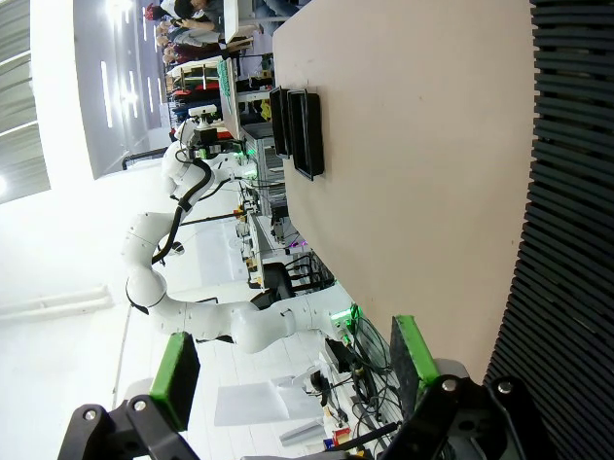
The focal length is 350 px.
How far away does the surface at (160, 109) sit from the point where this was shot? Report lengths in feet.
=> 25.0 ft
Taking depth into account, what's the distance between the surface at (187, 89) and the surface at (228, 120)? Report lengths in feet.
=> 4.4 ft
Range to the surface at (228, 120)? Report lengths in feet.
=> 8.8 ft
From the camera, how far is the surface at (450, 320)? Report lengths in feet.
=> 1.3 ft
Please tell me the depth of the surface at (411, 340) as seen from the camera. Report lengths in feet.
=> 0.4 ft
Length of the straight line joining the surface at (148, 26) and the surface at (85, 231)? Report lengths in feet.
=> 18.5 ft
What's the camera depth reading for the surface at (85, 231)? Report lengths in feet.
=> 12.4 ft
